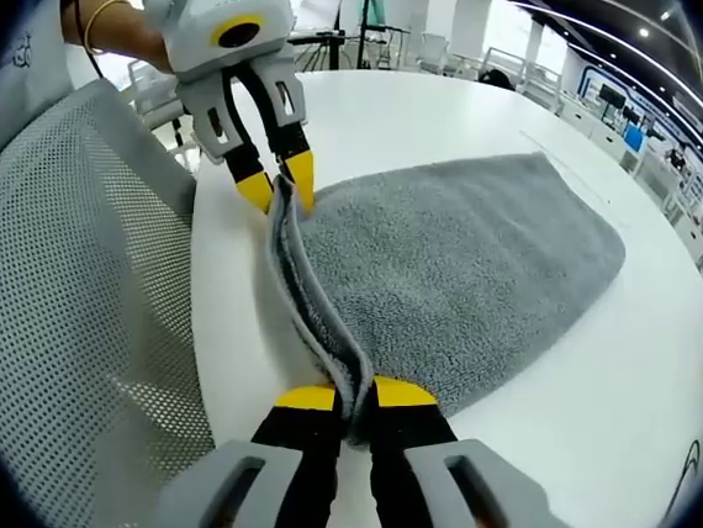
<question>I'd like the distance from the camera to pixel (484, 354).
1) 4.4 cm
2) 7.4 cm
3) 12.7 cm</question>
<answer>3</answer>
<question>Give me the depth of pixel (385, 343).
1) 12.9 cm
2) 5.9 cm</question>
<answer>1</answer>
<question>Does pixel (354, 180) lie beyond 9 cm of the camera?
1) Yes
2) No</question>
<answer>1</answer>
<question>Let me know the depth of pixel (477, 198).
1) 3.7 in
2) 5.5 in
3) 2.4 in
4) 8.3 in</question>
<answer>4</answer>
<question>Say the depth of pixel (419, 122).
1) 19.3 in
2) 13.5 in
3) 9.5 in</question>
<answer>2</answer>
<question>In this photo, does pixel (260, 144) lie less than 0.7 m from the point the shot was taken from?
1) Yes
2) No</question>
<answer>1</answer>
